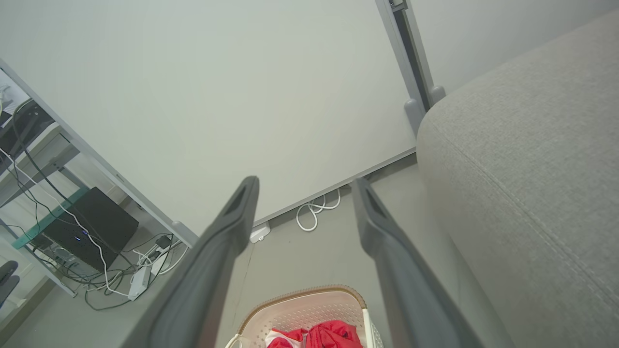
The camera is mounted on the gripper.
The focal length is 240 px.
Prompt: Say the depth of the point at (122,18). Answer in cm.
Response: about 57.5 cm

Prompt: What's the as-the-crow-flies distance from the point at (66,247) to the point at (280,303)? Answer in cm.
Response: about 169.0 cm

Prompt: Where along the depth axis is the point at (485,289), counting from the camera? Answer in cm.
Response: about 32.4 cm

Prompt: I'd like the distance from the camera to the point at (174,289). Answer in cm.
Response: about 5.9 cm

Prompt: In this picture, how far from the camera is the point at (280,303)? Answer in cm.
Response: about 50.7 cm

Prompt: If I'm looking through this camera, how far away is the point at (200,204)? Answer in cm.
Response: about 89.0 cm

